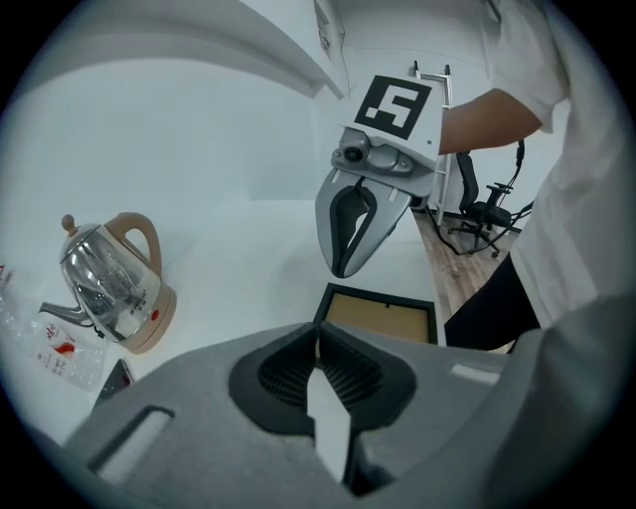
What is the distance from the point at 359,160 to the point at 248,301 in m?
0.244

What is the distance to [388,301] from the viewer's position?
0.204 meters

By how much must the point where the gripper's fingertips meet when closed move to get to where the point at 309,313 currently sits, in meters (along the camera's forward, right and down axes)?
(0.094, -0.021, 0.035)

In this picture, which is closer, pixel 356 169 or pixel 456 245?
pixel 356 169

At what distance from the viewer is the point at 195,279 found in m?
0.264

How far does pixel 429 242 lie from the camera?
1416 millimetres

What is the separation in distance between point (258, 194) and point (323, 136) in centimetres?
108.3

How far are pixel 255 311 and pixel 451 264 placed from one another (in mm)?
1648

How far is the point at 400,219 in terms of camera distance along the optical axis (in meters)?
0.372

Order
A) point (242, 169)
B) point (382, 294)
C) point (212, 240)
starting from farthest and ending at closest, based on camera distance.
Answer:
point (242, 169)
point (212, 240)
point (382, 294)

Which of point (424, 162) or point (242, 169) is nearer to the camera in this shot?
point (424, 162)

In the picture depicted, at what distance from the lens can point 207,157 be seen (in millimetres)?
364

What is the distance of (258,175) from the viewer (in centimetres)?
61.2

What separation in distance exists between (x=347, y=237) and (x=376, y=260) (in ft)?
0.407

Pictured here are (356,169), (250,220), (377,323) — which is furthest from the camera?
(250,220)

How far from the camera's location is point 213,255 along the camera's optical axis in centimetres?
32.1

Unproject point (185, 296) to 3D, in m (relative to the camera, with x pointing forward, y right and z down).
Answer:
(0.231, -0.262, 0.089)

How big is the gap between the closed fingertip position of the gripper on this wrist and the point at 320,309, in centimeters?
10.1

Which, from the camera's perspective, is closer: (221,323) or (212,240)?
(221,323)

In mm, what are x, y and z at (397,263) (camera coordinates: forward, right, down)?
(260, 145, 23)

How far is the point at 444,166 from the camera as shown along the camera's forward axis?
1.234m

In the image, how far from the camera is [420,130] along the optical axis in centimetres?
8.1

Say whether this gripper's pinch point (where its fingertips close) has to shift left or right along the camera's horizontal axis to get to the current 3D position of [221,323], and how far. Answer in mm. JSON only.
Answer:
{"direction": "left", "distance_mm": 157}

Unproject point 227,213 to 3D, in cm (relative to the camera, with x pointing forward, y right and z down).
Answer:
(49.1, -33.6, -14.1)

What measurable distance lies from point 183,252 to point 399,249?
1.838 feet

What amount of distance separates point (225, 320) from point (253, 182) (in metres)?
0.586

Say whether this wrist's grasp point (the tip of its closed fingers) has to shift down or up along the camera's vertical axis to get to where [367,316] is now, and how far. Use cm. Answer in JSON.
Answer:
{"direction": "down", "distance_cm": 3.6}
